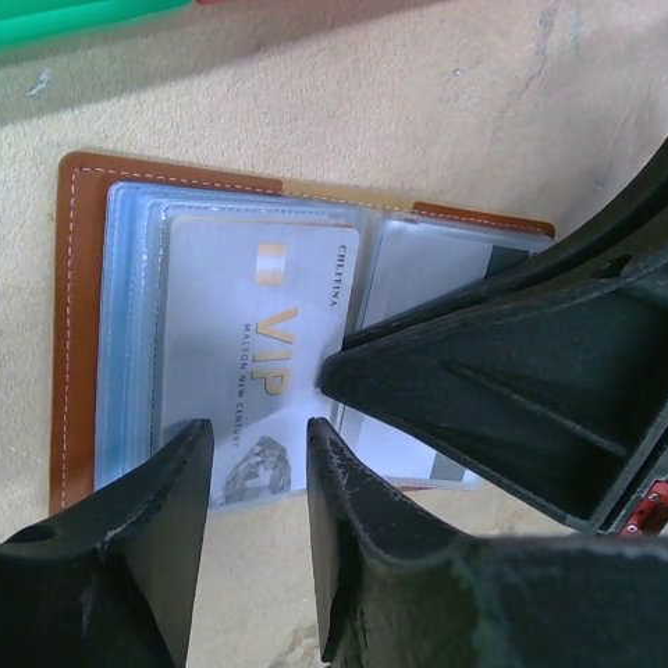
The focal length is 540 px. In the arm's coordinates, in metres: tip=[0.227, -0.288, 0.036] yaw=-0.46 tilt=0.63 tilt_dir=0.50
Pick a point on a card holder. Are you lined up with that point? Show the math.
Card holder: at (88, 174)
Spot straight below the gripper: (244, 412)
Gap right in the picture ≈ -0.036 m
Gap up in the picture ≈ 0.067 m
Picture right, in the arm's axes = (cos(yaw), sin(yaw)) = (cos(-0.46), sin(-0.46)) = (0.896, -0.444)
Picture up, in the arm's axes = (-sin(yaw), cos(yaw)) = (0.444, 0.896)
Move = gap right × picture right + gap up × picture up = -0.036 × (0.896, -0.444) + 0.067 × (0.444, 0.896) = (-0.003, 0.076) m
Target = tip + move = (0.227, -0.288) + (-0.003, 0.076) = (0.224, -0.212) m
Distance to move = √((-0.003)² + 0.076²) = 0.076 m
Lined up (within 0.02 m)? 0.076 ≥ 0.02, so no
